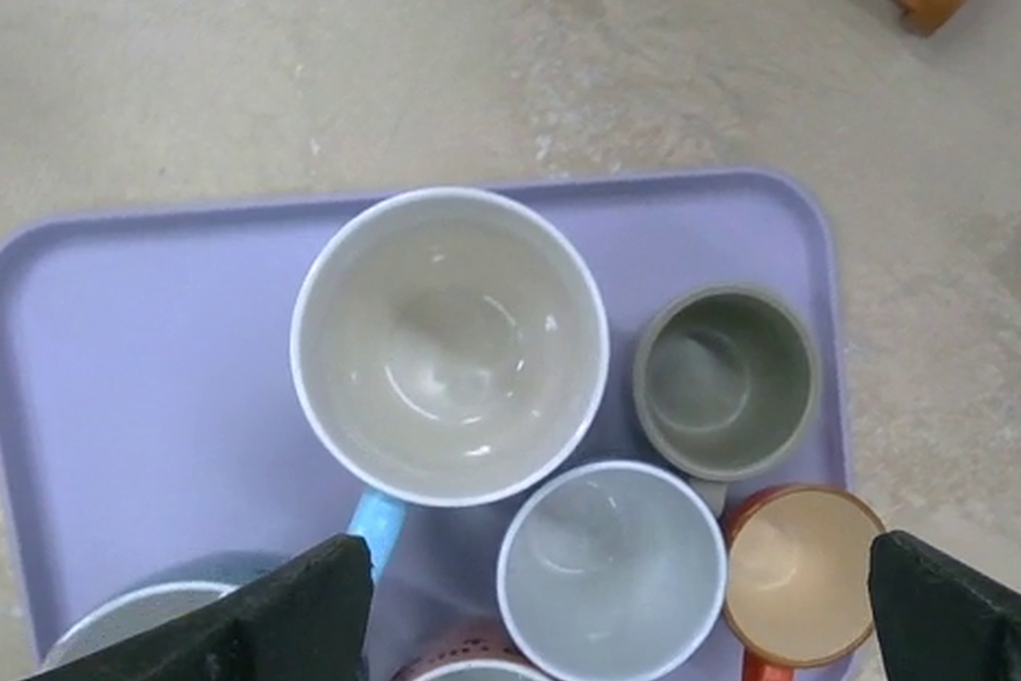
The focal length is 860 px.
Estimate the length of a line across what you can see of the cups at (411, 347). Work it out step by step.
Physical size ≈ 8.1 cm
Endpoints: (291, 347), (607, 347)
Size in pixels = 607 - 291 = 316 px
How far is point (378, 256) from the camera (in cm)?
24.4
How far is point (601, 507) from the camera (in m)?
0.326
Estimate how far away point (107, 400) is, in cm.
30.3
